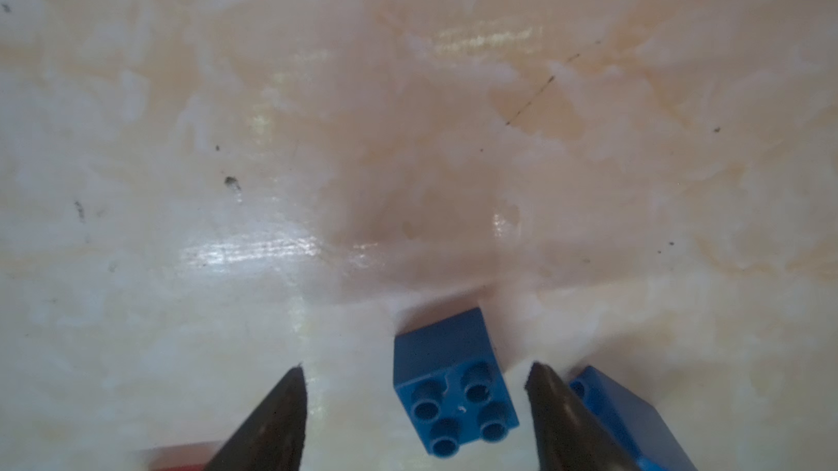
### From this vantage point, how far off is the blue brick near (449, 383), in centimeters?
10.4

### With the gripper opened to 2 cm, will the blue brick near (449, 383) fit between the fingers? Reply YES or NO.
NO.

